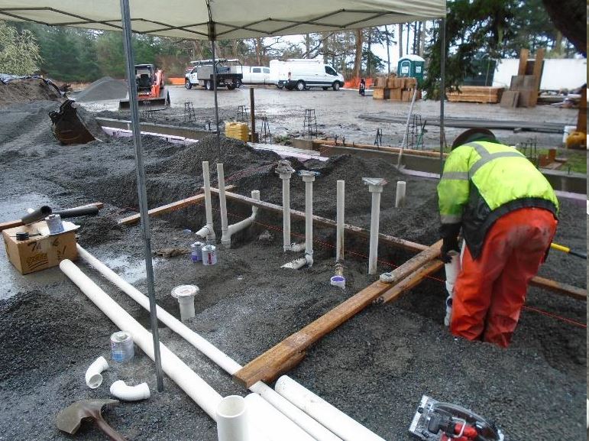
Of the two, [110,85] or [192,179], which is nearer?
[192,179]

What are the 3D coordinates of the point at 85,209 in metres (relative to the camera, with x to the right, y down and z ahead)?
(-2.40, -0.12, 4.71)

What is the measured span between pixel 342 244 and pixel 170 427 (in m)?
2.56

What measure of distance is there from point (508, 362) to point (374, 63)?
46.5 meters

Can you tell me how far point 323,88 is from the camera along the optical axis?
32.1m

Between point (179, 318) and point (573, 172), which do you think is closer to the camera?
point (179, 318)

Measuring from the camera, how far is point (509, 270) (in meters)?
2.92

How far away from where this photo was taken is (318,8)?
536 centimetres

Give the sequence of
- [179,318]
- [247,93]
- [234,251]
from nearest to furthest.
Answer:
[179,318] → [234,251] → [247,93]

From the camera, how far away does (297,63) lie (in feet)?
98.2

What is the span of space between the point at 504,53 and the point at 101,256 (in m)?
7.94

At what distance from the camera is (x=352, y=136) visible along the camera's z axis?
12.5 metres

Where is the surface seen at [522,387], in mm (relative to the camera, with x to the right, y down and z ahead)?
(1362, 997, 2457)

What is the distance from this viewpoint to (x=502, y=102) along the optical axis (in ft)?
62.3

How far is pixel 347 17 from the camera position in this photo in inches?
228

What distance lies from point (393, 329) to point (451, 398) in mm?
729

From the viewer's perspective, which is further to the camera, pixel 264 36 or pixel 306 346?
pixel 264 36

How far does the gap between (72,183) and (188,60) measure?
169ft

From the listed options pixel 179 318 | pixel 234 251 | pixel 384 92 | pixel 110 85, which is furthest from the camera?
pixel 384 92

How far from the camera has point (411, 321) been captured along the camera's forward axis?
3.16 meters

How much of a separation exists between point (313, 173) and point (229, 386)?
7.83ft

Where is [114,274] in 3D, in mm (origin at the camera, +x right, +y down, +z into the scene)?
(-1713, 518, 3918)

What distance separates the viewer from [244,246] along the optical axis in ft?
17.7
